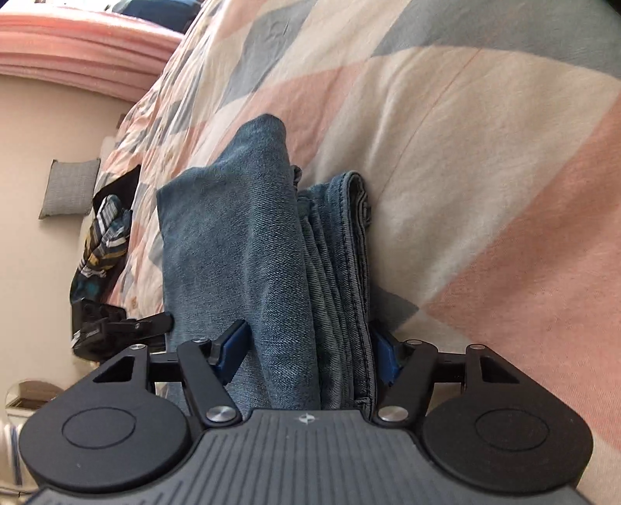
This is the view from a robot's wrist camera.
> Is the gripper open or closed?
The gripper is partly open, with its fingers spread on either side of something.
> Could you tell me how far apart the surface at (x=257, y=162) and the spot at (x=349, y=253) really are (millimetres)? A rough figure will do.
Best guess: 64 millimetres.
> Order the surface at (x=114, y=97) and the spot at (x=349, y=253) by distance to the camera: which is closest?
The spot at (x=349, y=253) is nearer the lens.
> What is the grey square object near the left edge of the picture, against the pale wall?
It looks like a grey cushion.
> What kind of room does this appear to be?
A bedroom
